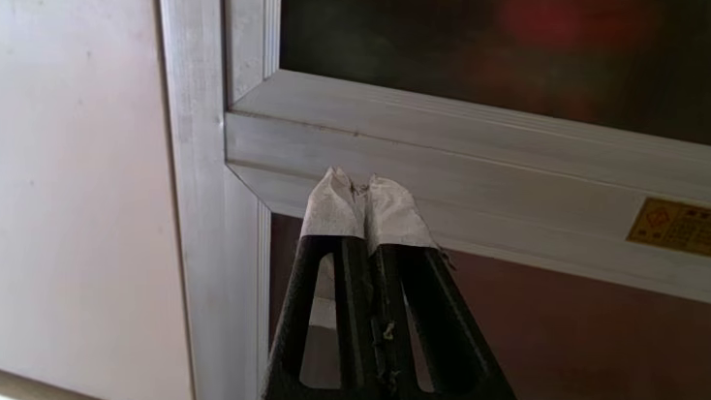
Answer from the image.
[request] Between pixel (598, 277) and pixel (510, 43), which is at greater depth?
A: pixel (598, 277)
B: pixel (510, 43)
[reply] A
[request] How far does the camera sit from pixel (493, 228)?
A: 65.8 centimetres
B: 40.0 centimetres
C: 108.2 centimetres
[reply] B
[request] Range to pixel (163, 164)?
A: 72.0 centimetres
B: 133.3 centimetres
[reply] A
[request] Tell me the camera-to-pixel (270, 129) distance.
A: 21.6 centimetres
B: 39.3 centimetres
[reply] B
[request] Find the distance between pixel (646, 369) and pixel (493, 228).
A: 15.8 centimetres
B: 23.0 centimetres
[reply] A
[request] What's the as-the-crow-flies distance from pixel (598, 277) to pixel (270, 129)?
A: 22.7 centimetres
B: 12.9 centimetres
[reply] A
